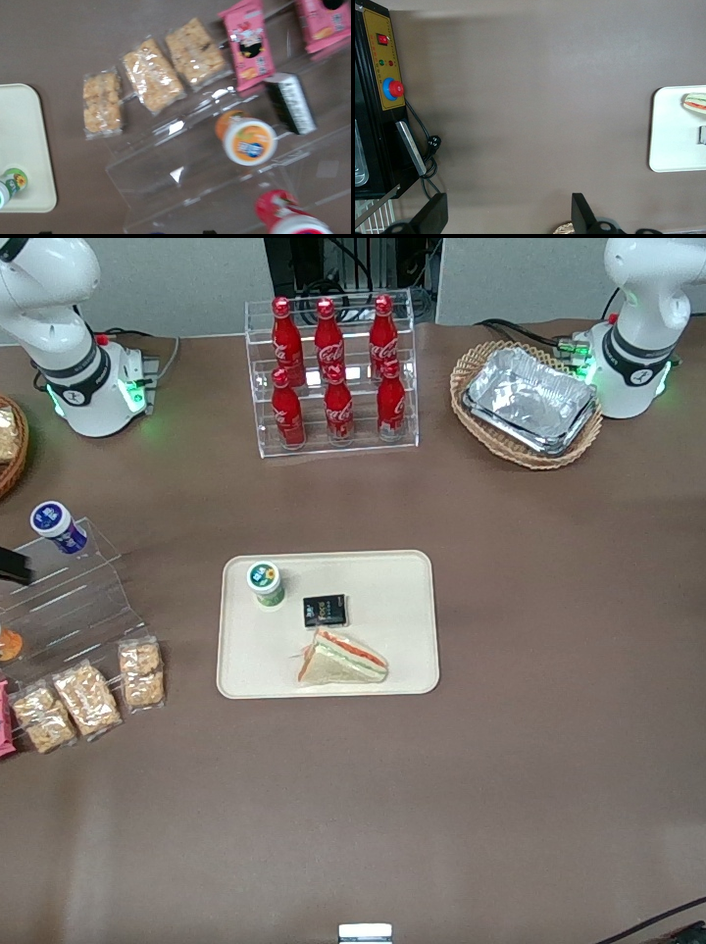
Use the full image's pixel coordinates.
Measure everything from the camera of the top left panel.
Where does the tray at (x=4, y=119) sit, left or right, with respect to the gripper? left
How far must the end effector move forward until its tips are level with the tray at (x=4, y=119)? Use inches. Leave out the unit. 13.8
